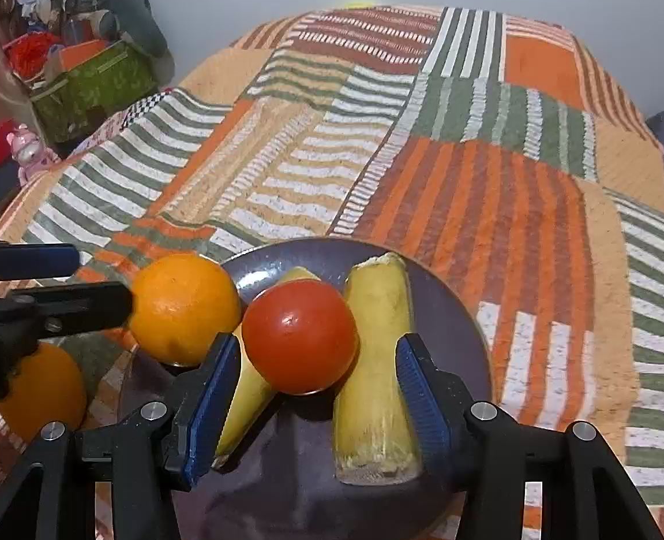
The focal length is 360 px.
Prompt: Give me the depth of the bed near (x=528, y=197). Measure in centimeters.
Response: around 24.1 centimetres

Prompt: Can you tell how far the point at (x=432, y=90) is from the camera (centimeters)?
Response: around 36.2 centimetres

Prompt: Which has the lower depth value, the dark plate near (x=303, y=519) or the point at (x=131, y=248)?
Response: the dark plate near (x=303, y=519)

Prompt: Is the distance from the camera to the point at (x=584, y=142) smaller than the distance from the camera to the tomato near (x=300, y=335)?
Response: no

Prompt: Estimate depth: the point at (x=503, y=374). Measure in centimeters.
Response: around 16.5 centimetres

